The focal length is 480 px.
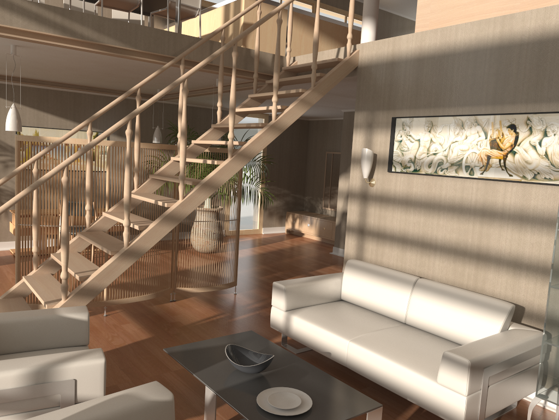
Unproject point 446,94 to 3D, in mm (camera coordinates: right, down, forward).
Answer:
(1346, -924, 3895)

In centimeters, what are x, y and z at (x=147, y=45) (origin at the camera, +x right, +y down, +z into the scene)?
(-122, -151, 446)

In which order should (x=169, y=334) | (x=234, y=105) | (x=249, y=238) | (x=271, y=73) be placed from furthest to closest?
1. (x=249, y=238)
2. (x=271, y=73)
3. (x=169, y=334)
4. (x=234, y=105)

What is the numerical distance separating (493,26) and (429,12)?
81 cm

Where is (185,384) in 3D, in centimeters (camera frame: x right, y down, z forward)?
(-65, 120, 332)

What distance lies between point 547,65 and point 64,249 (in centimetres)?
348

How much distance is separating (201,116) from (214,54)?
5.09 meters

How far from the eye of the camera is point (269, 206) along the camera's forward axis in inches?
390

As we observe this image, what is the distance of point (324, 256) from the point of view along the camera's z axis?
312 inches

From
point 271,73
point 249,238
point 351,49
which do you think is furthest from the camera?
point 249,238

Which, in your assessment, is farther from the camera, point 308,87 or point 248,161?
point 308,87

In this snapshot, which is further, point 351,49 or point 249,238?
point 249,238

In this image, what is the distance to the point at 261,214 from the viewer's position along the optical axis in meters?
9.81

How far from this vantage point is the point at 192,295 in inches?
212

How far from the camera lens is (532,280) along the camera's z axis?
11.1 feet

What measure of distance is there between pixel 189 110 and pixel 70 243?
4879 mm

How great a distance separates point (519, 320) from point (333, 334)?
1.35 metres

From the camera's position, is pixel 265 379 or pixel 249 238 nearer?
pixel 265 379

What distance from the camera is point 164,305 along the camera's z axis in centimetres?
498

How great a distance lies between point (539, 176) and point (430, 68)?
4.18 feet

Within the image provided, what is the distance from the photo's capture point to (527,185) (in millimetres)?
3406

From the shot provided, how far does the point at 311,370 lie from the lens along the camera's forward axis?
117 inches

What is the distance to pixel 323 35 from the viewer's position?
704cm
